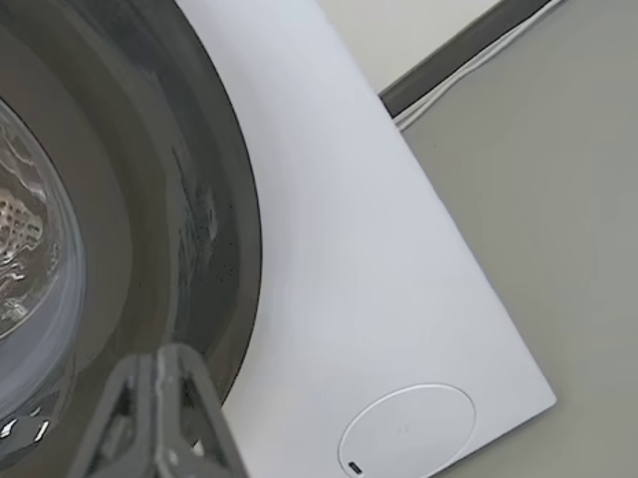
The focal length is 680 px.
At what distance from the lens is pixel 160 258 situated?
1.173 feet

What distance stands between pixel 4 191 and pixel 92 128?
0.335ft

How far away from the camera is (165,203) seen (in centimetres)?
34.2

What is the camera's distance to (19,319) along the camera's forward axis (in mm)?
402

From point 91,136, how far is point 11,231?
4.46 inches

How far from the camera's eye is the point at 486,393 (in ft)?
1.71

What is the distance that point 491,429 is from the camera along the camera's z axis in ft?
1.81

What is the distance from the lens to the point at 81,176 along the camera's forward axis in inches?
12.96

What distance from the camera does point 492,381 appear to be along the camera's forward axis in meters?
0.51

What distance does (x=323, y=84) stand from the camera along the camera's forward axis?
0.35m

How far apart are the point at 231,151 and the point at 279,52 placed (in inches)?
2.11

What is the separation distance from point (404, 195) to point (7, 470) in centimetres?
30.1

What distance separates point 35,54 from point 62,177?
66 mm

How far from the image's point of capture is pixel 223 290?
1.201 feet

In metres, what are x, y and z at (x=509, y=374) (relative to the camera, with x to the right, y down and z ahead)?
(0.127, 0.095, 0.514)

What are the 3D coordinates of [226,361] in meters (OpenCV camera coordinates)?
(-0.053, 0.072, 0.390)

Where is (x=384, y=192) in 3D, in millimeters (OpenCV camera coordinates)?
(34, -25, 393)
